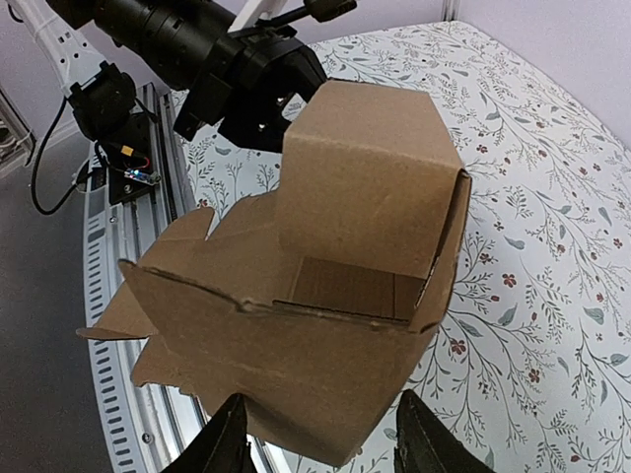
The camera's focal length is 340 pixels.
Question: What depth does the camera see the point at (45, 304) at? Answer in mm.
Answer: approx. 327 mm

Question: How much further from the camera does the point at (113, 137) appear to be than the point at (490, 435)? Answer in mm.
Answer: approx. 153 mm

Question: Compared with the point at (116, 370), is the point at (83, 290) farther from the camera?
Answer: yes

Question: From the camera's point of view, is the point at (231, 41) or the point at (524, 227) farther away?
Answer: the point at (524, 227)

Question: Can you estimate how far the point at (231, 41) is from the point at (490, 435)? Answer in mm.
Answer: approx. 349 mm

